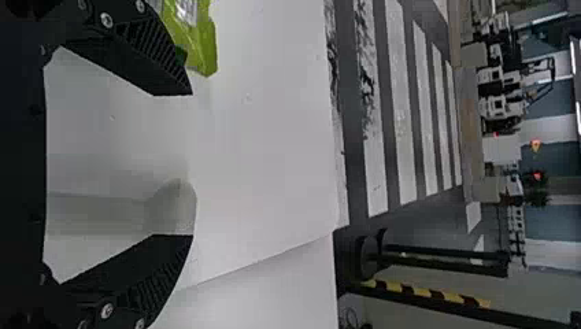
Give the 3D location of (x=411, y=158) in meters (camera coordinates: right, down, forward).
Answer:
(1.300, -0.055, 3.314)

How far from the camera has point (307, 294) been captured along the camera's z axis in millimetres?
534

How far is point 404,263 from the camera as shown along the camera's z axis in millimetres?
2041

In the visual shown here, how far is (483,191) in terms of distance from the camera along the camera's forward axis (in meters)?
5.636

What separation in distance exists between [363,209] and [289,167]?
1955mm

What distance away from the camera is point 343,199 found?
81.34 inches

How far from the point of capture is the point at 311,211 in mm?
488

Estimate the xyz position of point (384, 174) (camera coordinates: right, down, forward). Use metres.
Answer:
(0.801, 0.104, 2.673)

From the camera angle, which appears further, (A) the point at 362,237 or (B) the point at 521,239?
(B) the point at 521,239

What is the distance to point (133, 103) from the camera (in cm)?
28.2

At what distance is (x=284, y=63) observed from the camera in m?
0.462

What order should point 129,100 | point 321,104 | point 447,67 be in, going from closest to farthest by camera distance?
point 129,100 → point 321,104 → point 447,67

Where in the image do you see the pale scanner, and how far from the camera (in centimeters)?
(170,209), 30.3 centimeters

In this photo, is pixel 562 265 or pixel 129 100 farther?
pixel 562 265

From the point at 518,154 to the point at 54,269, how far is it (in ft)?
29.627

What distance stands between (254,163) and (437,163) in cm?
435.7

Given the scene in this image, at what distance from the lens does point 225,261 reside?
1.148 feet

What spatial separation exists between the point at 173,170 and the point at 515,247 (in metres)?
15.137
